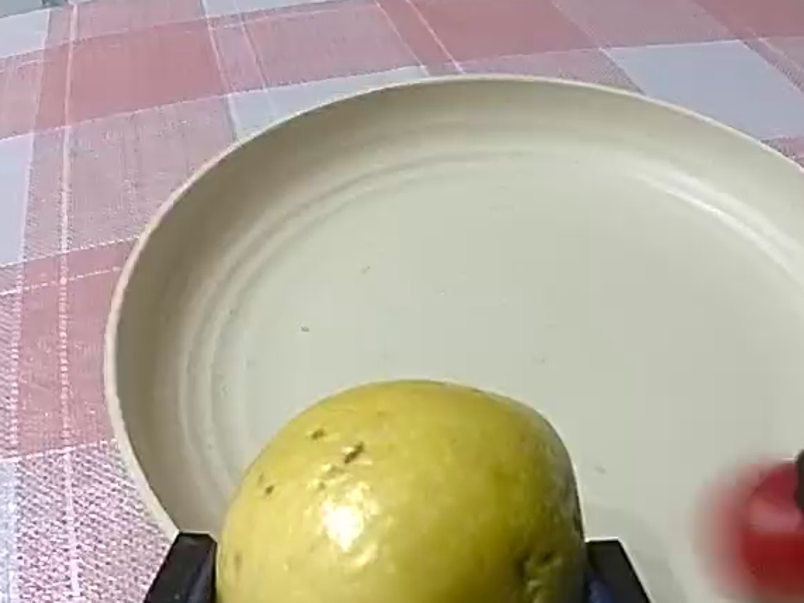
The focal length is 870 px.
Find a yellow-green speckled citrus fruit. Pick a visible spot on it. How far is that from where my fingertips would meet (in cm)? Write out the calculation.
Where the fingertips would meet: pixel (394, 558), depth ≈ 13.1 cm
Yellow-green speckled citrus fruit: pixel (402, 564), depth ≈ 9.1 cm
Forward = object depth - fingertip depth = 9.1 - 13.1 = -4.0 cm
Right of the fingertips ≈ 0.1 cm
Down from the fingertips ≈ -1.0 cm
Distance = √(forward² + right² + down²) = √((-4.0)² + 0.1² + (-1.0)²) = 4.1 cm
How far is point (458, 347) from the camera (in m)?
0.210
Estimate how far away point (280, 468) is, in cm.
10.0
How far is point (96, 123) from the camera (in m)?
0.292
